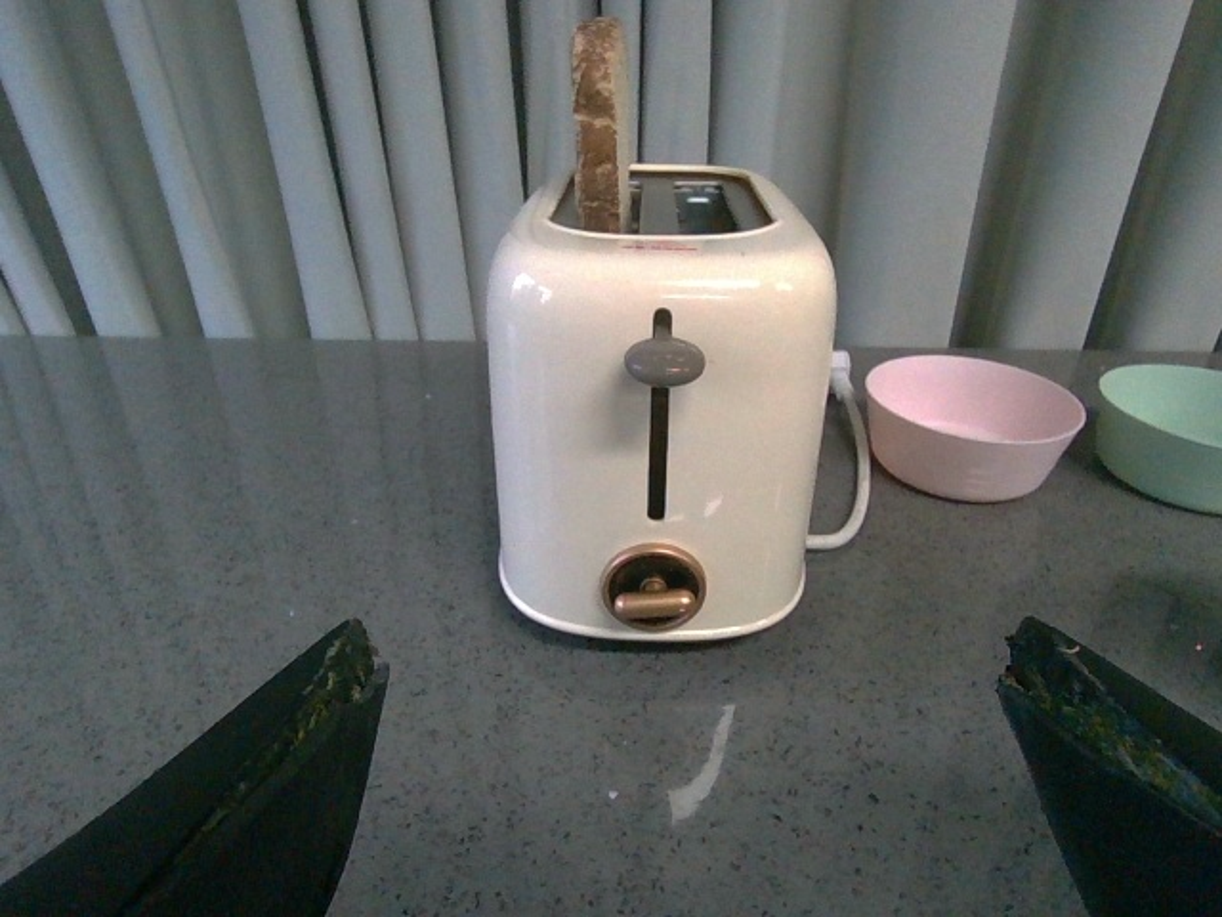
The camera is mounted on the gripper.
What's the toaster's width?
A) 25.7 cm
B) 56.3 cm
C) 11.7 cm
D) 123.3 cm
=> C) 11.7 cm
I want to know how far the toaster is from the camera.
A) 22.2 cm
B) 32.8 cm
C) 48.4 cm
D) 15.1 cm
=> A) 22.2 cm
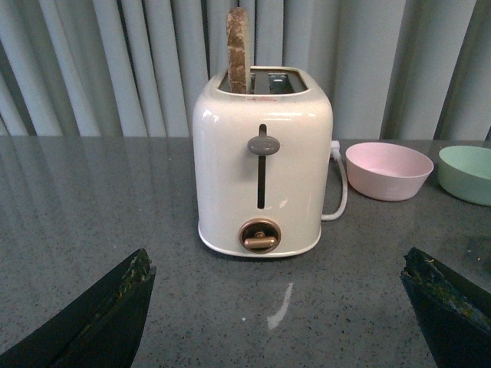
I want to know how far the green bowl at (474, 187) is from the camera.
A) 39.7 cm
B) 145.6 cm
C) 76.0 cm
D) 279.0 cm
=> A) 39.7 cm
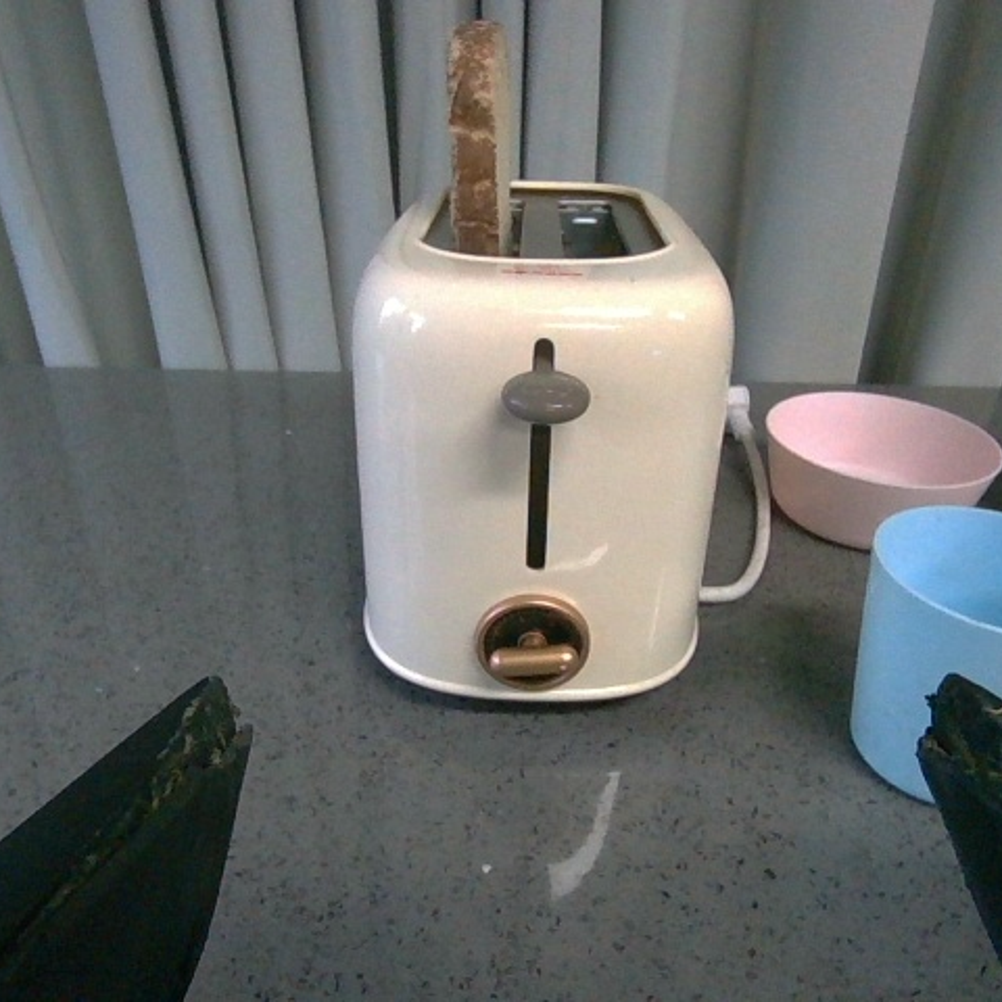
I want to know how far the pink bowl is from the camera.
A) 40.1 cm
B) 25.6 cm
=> A) 40.1 cm
